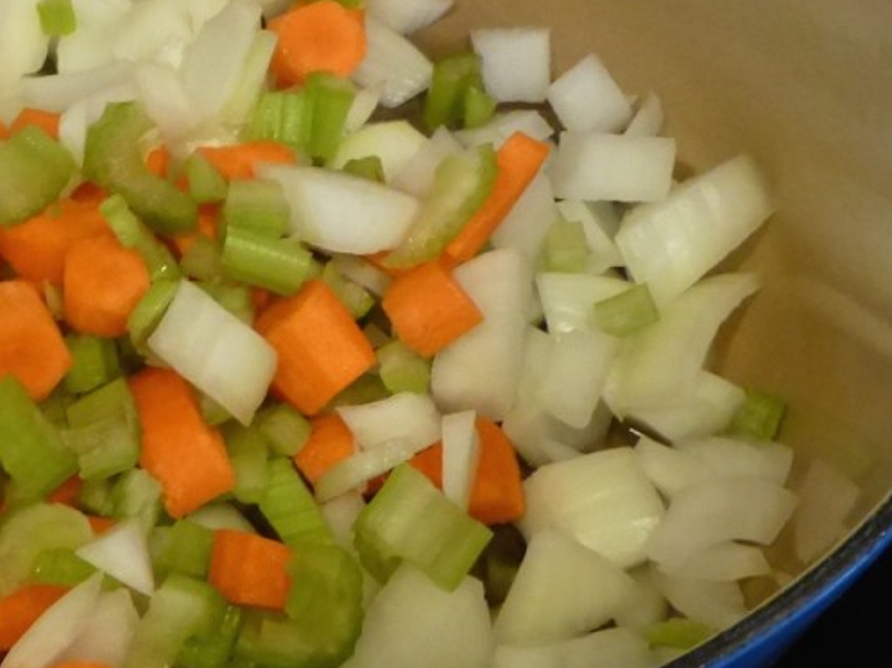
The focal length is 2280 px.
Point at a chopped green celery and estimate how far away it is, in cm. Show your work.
Location: (418, 530)
Edge pixels: (364, 507), (479, 554)
Apparent span = √((479 - 364)² + (554 - 507)²) = 124 px
Actual span ≈ 1.9 cm
Depth = focal length × actual span / apparent span = 2280 × 1.9 / 124 = 34.9 cm
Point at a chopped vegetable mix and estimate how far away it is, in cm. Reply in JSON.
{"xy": [144, 375], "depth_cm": 37.4}
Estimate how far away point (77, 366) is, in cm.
37.3
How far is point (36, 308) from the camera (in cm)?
37.0
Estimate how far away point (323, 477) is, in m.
0.371
